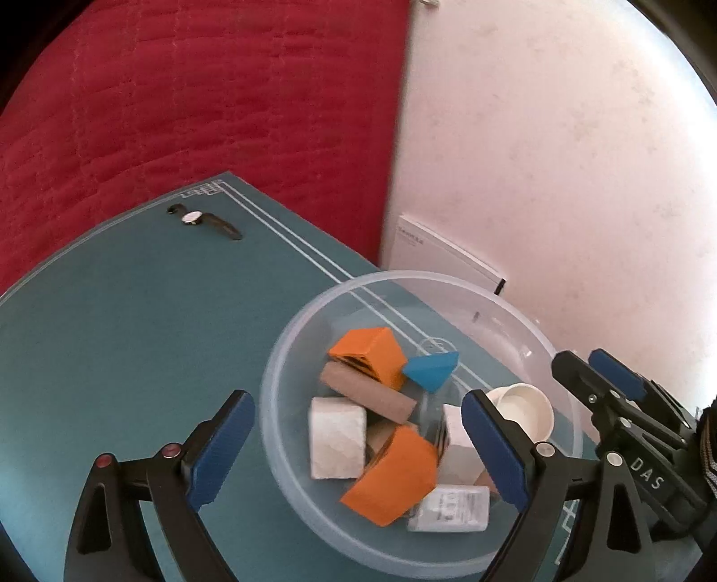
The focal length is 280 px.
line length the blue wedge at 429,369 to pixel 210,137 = 54.6 cm
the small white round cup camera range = 16.8 cm
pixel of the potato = Potato not found
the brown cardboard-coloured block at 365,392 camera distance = 15.7 cm
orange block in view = Yes
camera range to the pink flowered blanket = No pink flowered blanket visible
